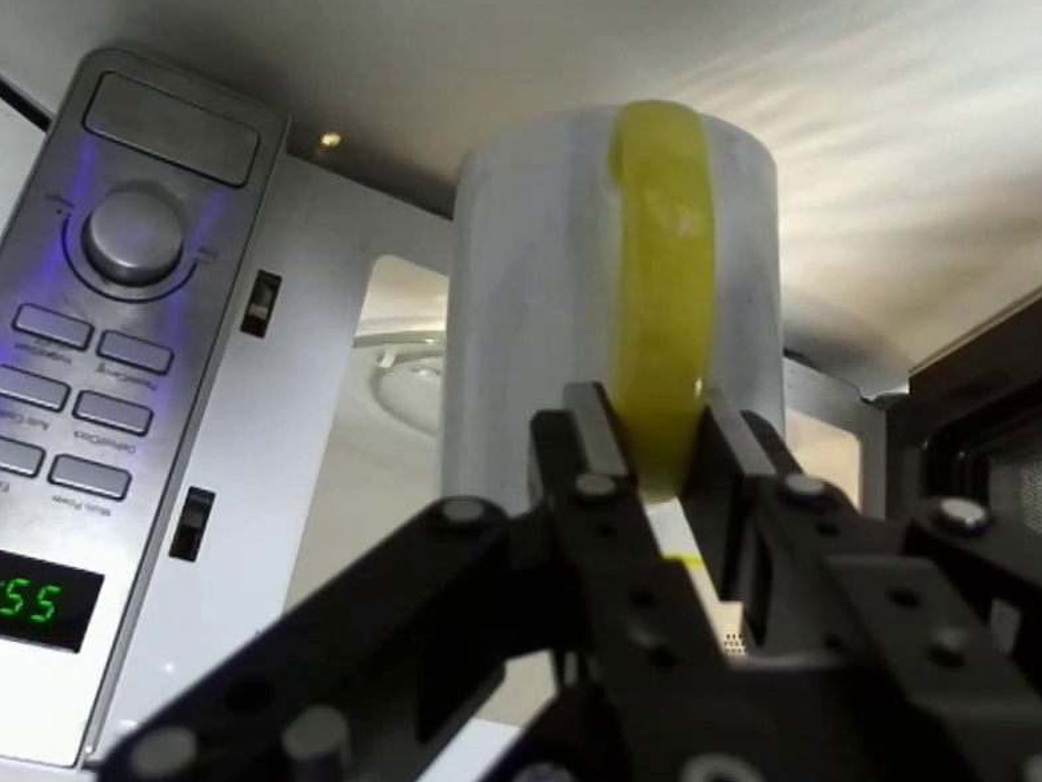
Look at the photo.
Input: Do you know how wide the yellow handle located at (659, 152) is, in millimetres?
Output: Probably around 16 millimetres.
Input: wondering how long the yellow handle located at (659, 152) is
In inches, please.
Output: That's around 2.9 inches.
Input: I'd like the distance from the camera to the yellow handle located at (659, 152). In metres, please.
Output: The depth is 0.162 metres.
